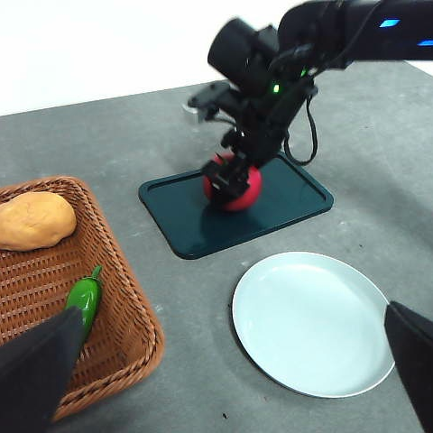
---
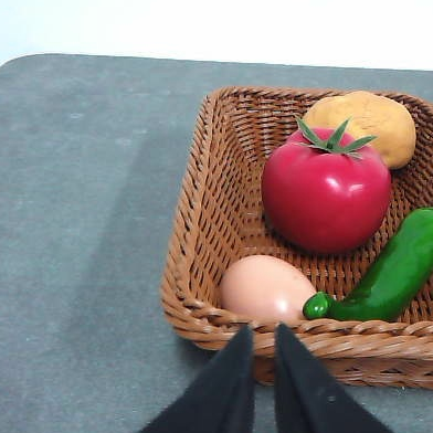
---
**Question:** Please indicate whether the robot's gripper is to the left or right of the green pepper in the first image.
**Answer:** right

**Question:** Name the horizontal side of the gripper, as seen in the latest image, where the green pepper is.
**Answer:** right

